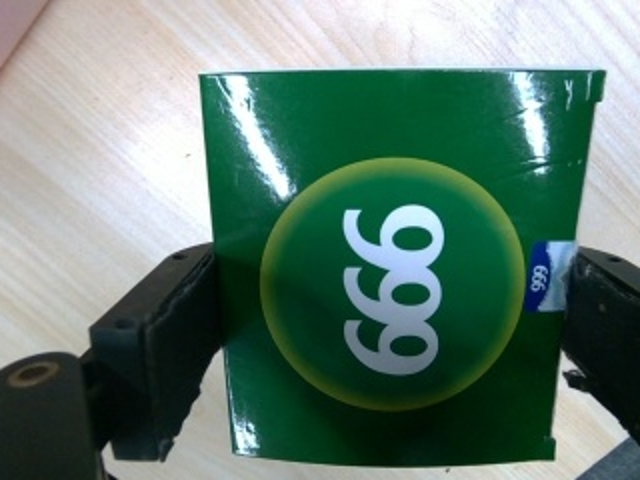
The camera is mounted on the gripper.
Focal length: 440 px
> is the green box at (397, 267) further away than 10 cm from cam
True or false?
false
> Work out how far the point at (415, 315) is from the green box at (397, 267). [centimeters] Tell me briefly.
The distance from the point at (415, 315) to the green box at (397, 267) is 1.1 cm.
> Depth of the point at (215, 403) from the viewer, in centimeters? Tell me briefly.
The depth of the point at (215, 403) is 21.5 cm.
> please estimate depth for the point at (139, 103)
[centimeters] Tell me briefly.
From the lens, the point at (139, 103) is about 18.1 cm away.
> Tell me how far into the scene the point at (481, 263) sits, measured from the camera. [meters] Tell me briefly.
Along the camera's viewing axis, the point at (481, 263) is 0.081 m out.
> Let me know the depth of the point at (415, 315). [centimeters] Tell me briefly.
Looking through the camera, the point at (415, 315) is about 8.5 cm away.
